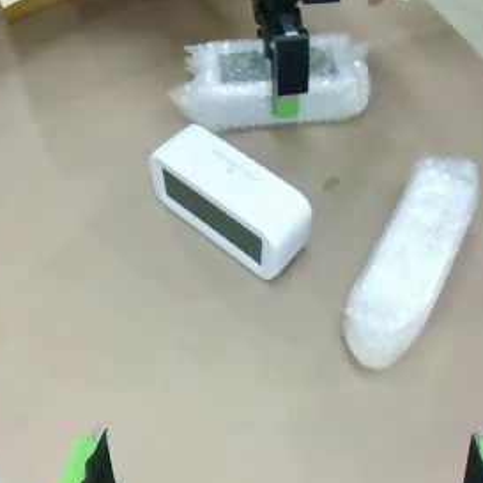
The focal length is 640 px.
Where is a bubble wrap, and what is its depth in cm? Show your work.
Pixel: (398, 287)
Edge pixels: (378, 244), (444, 277)
Span in the image = sqrt((444 - 378)^2 + (277 - 244)^2) = 74 px
Real span ≈ 5.3 cm
Distance from the camera = focal length * real span / span in the image = 640 * 5.3 / 74 = 45.8 cm
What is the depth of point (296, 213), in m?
0.48
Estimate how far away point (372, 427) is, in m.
0.46
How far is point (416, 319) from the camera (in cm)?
42.4
